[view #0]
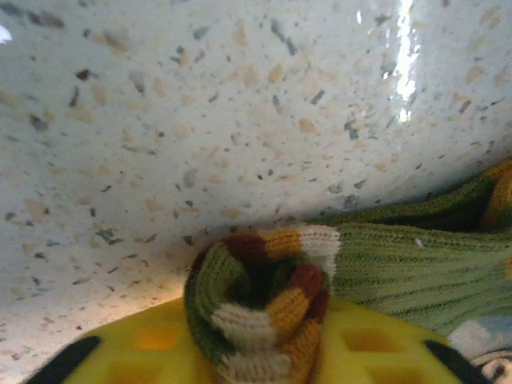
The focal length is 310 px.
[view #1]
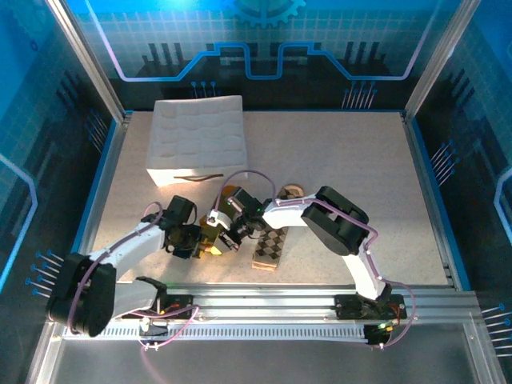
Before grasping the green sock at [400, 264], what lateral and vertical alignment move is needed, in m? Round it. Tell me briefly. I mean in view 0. Slide 0.04 m right and 0.02 m up.
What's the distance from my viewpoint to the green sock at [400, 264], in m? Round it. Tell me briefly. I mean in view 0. Approximately 0.09 m.
